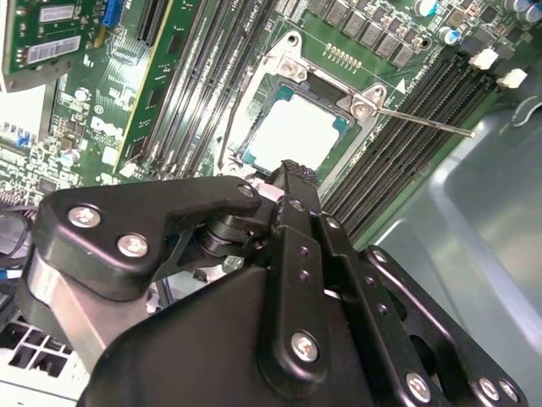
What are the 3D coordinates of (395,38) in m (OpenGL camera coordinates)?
(0.063, 0.082, -0.168)

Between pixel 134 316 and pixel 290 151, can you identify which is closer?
pixel 134 316

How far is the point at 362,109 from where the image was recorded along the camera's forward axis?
0.191 meters

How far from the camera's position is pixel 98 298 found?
0.216 feet

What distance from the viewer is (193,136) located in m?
0.205

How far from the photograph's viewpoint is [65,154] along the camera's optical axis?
209mm

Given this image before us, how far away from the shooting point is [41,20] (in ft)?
0.398

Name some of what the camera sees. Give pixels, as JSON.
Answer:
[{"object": "rod", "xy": [423, 122]}]

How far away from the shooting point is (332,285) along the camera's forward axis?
101 millimetres

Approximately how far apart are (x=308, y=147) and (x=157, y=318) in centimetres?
15.5

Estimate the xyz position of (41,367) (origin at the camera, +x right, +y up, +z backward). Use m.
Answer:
(-0.158, -0.115, -0.230)

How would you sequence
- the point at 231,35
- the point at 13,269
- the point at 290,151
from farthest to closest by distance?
the point at 13,269
the point at 290,151
the point at 231,35

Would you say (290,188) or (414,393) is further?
(290,188)

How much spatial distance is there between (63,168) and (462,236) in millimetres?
248

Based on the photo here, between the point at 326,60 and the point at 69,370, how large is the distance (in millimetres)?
268

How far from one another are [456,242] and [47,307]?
0.602ft

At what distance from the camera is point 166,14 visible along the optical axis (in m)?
0.141

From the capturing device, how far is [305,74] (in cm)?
18.1
